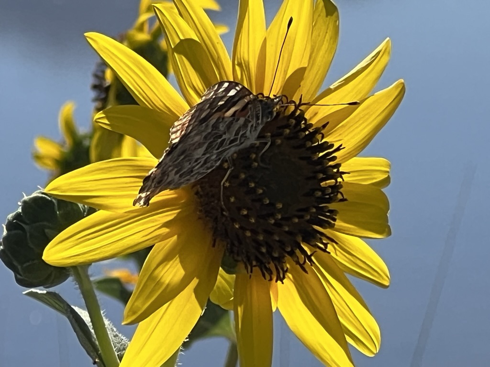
open gripper how much for the dark flower disc at (274, 197)?
30 millimetres
What is the longest measurement of the yellow petal at (115, 232)?
26 millimetres
How wide should I open the fingers to get around the yellow petal at (115, 232)?
8 millimetres
Straight-line distance, the yellow petal at (115, 232) to the butterfly at (209, 136)?
23 millimetres
What's the distance from my viewpoint to the dark flower disc at (274, 197)?
181 millimetres
